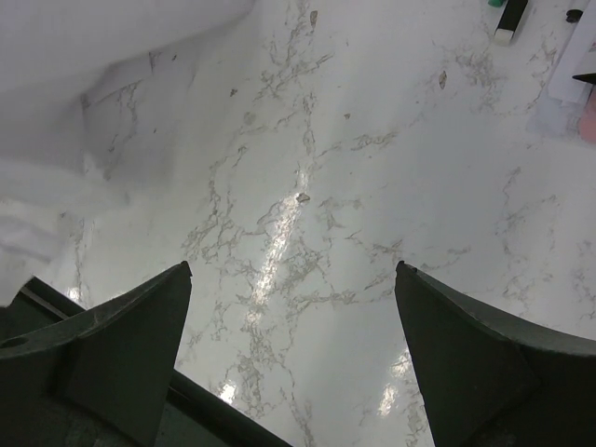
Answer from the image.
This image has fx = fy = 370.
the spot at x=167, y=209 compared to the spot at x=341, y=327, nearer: the spot at x=341, y=327
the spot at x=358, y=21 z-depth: 31.2 centimeters
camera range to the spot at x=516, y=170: 27.4 centimeters
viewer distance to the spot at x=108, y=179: 42.3 centimeters
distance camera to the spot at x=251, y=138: 35.4 centimeters
